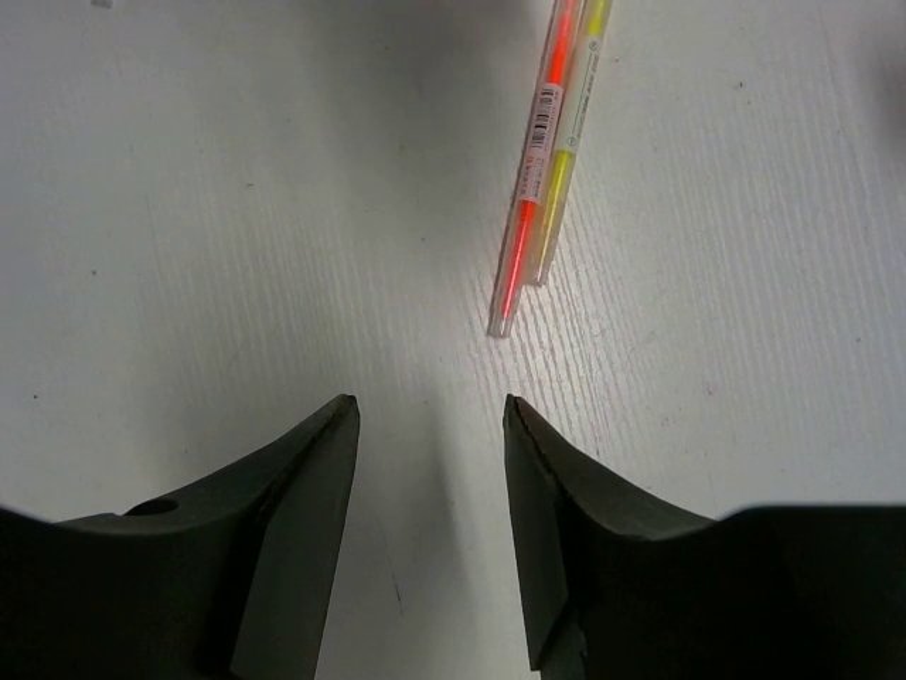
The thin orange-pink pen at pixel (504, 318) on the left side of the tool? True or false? False.
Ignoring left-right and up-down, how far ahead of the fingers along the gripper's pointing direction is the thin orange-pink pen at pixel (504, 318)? 0.065 metres.
